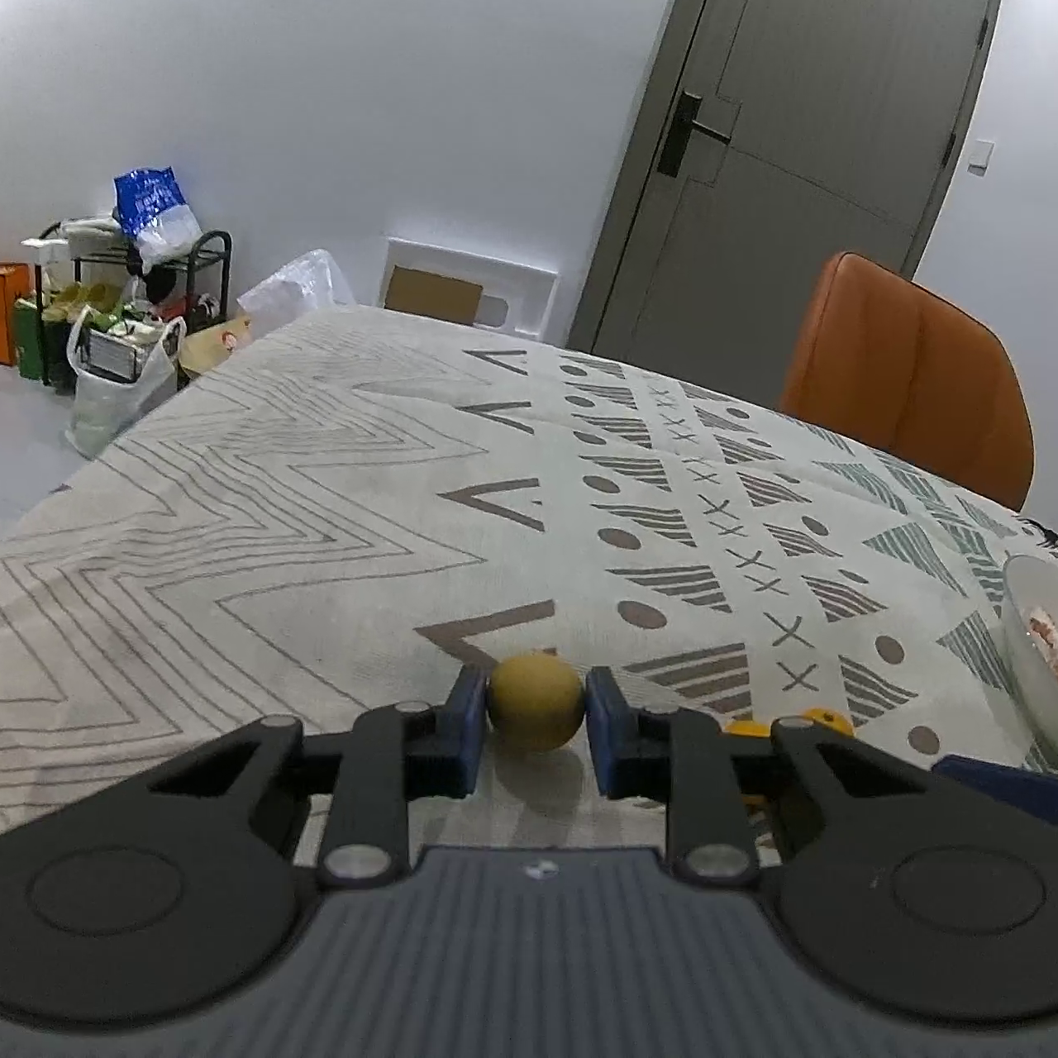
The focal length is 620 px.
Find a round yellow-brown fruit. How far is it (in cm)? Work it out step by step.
Pixel: (535, 701)
Edges: (536, 650), (536, 753)
Apparent size = 753 - 650 = 103 px
Real size ≈ 2.5 cm
Distance = focal length · real size / apparent size = 620 · 2.5 / 103 = 15.0 cm
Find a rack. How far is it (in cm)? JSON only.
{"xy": [42, 310], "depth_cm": 127.5}
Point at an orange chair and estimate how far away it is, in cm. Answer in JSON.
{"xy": [909, 381], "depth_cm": 69.3}
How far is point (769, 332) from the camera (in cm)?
154.5
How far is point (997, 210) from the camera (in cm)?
104.8
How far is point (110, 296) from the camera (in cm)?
134.6
